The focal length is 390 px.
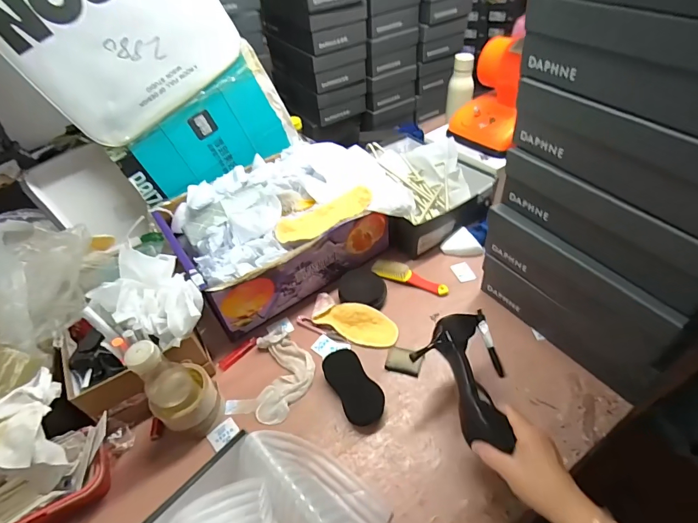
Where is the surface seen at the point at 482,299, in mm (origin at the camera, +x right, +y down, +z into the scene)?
(253, 71, 747)

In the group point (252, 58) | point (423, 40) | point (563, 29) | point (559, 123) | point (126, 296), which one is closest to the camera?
point (563, 29)

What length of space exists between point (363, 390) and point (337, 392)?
1.69 inches

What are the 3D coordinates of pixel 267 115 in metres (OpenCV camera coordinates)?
(-0.181, -0.325, 0.876)

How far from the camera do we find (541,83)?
20.02 inches

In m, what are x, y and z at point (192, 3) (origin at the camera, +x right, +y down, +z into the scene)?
(-0.293, -0.483, 0.736)

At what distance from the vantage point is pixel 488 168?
88.2cm

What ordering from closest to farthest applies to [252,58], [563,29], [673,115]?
[673,115]
[563,29]
[252,58]

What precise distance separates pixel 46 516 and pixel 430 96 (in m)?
1.25

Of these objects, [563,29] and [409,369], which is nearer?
[563,29]

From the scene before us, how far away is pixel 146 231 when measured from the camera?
2.696ft

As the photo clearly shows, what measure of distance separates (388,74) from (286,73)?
288mm

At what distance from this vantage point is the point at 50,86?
26.02 inches

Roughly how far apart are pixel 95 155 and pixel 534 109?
2.634ft

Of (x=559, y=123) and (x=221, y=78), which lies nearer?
(x=559, y=123)

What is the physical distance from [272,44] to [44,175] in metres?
0.69

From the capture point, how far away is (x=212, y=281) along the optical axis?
665mm

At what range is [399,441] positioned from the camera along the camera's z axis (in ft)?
1.92

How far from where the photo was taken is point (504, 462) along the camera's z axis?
0.45 metres

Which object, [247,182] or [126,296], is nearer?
[126,296]

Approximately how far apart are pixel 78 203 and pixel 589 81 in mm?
889

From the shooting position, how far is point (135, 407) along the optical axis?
636mm

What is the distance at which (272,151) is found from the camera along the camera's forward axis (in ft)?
2.99
